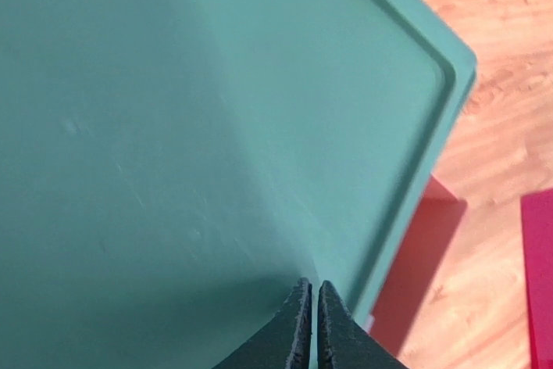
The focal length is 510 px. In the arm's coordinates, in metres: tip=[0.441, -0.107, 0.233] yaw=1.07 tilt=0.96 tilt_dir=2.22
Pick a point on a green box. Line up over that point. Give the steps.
Green box: pixel (102, 152)
Where the gripper would land: (300, 288)
Offset right in the picture ~ -0.057 m
Offset up in the picture ~ 0.038 m
Picture right, in the arm's axes = (cos(yaw), sin(yaw)) = (cos(1.07), sin(1.07)) = (0.480, 0.877)
Picture up, in the arm's axes = (-sin(yaw), cos(yaw)) = (-0.877, 0.480)
Move = offset right * picture right + offset up * picture up = -0.057 * (0.480, 0.877) + 0.038 * (-0.877, 0.480) = (-0.061, -0.032) m
Goal = tip + move = (0.441, -0.107) + (-0.061, -0.032) = (0.380, -0.139) m
Distance to move = sqrt((-0.061)**2 + (-0.032)**2) = 0.069 m
Lined up before moving (within 0.02 m)? 0.069 >= 0.02, so no
